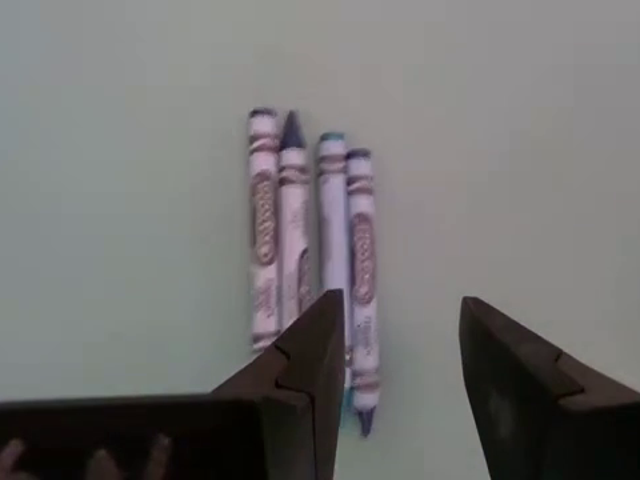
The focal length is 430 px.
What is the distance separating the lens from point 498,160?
6.02 inches

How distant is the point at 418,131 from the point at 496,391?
0.098 meters

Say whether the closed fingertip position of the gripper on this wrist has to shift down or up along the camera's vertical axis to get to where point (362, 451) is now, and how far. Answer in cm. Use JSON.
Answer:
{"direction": "down", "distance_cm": 4.5}

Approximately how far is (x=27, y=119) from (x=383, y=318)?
12.0 centimetres

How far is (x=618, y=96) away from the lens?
16.5cm

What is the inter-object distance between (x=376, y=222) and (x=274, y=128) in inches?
1.74

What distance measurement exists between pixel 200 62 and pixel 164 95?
0.016 meters

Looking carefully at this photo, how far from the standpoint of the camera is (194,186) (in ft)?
0.447

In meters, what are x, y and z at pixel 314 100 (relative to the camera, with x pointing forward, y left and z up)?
(0.146, 0.002, 0.047)

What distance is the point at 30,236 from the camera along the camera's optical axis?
0.128m

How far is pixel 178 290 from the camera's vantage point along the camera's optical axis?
13.1 centimetres

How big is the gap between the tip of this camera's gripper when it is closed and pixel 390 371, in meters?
0.036

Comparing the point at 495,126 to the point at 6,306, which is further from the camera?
the point at 495,126

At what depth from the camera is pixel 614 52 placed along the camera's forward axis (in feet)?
0.551

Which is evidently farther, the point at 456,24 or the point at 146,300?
the point at 456,24

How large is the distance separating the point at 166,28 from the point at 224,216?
0.063 m

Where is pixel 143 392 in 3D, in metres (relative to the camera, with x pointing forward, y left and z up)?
(0.126, 0.049, -0.043)

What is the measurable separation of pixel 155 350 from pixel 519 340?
99mm

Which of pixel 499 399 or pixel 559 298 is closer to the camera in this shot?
pixel 499 399

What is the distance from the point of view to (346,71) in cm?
14.9

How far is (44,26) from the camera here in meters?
0.136

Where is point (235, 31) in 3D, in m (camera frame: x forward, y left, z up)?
(0.145, 0.027, 0.068)

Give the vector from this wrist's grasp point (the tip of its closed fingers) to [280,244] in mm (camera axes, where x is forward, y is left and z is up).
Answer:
(22, 33, 17)

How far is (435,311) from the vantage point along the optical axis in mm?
141

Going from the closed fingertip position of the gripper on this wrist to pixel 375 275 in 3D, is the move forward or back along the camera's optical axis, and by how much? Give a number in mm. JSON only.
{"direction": "forward", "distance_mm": 29}

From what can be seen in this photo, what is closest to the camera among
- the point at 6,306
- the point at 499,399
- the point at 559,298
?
the point at 499,399

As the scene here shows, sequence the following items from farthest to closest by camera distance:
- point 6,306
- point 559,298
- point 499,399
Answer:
point 559,298, point 6,306, point 499,399
